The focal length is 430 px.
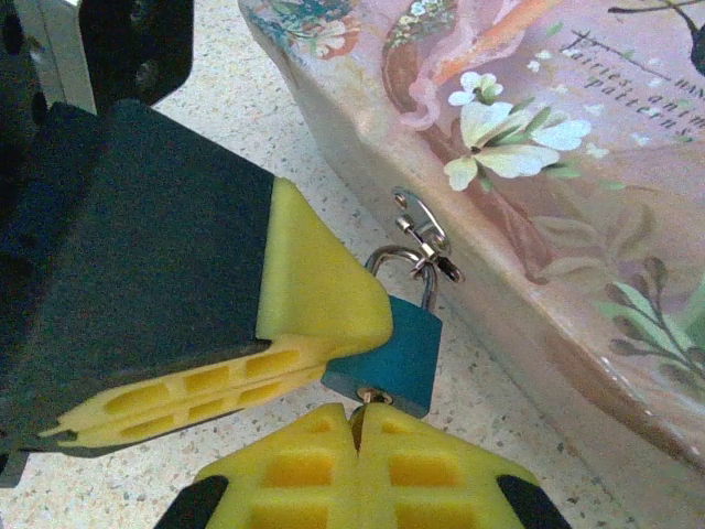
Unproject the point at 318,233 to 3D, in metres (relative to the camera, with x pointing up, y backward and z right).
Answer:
(0.007, -0.088, -0.007)

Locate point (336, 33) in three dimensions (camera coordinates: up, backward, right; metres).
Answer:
(0.071, -0.130, -0.005)

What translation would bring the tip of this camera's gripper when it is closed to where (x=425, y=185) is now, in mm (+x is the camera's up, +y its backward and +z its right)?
(54, -8, 15)

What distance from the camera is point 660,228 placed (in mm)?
80

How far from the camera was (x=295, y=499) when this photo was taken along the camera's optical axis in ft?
0.195

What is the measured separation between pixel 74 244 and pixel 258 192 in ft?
0.103

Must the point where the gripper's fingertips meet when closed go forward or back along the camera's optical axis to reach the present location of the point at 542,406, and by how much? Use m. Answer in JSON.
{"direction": "forward", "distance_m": 0.045}

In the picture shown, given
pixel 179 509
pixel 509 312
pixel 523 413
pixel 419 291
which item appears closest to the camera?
pixel 179 509

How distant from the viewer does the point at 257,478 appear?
64 mm

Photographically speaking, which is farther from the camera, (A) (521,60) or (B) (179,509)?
(A) (521,60)

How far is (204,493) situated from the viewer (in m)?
0.060

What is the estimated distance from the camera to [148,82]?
12.7 centimetres

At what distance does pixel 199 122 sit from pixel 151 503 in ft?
0.689

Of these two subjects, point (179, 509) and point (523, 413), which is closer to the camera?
point (179, 509)

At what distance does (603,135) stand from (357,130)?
58 millimetres

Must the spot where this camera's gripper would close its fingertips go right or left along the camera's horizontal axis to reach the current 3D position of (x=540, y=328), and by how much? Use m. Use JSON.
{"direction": "right", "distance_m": 0.037}

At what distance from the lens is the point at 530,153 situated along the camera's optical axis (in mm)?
95

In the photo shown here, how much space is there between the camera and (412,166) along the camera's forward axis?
10.4 cm

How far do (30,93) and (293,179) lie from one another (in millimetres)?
147

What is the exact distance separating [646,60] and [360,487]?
4.28 inches

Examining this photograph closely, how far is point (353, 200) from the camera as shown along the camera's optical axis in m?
0.209

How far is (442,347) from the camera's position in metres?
0.167

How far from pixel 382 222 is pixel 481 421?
87 millimetres

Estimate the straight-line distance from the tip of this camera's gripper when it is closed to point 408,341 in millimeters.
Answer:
23

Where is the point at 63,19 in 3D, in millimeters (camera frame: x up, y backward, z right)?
(55, -94, -64)

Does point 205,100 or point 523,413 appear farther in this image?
point 205,100

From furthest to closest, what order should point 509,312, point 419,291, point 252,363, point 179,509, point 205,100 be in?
point 205,100
point 419,291
point 509,312
point 252,363
point 179,509
